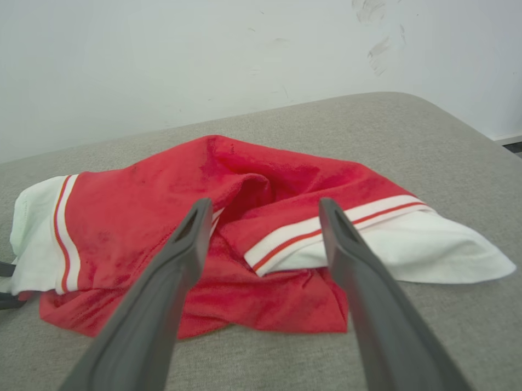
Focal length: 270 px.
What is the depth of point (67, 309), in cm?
17.2
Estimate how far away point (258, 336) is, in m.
0.172
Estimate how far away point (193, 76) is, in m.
0.542
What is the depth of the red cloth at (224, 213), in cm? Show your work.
True size ≈ 13.9 cm
Endpoints: (222, 326), (227, 138)
Apparent size = √((227 - 222)² + (326 - 138)²) = 188 px
Depth = focal length · true size / apparent size = 270 · 13.9 / 188 = 20.0 cm
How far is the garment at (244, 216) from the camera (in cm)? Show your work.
True size ≈ 13.4 cm
Endpoints: (241, 141), (249, 326)
Apparent size = √((249 - 241)² + (326 - 141)²) = 185 px
Depth = focal length · true size / apparent size = 270 · 13.4 / 185 = 19.6 cm
